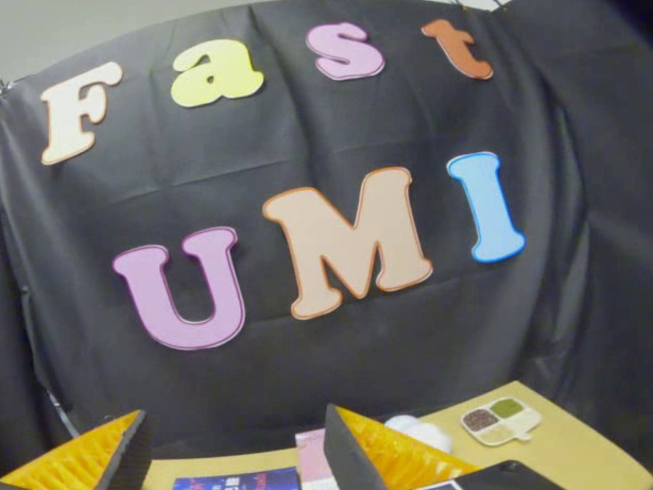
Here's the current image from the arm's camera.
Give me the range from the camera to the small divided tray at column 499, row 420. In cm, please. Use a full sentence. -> Measured from the camera, the small divided tray at column 499, row 420 is 58.8 cm away.
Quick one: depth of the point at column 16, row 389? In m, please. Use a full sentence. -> In camera coordinates, the point at column 16, row 389 has a depth of 0.520 m.
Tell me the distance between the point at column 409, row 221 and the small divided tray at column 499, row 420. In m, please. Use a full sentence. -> Between the point at column 409, row 221 and the small divided tray at column 499, row 420, the distance is 0.544 m.
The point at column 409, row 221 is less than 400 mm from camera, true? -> No
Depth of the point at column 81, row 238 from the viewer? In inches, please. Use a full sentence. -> Seen from the camera, the point at column 81, row 238 lies at a depth of 28.0 in.
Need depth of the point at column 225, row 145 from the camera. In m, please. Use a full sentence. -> The point at column 225, row 145 is at a depth of 0.753 m.
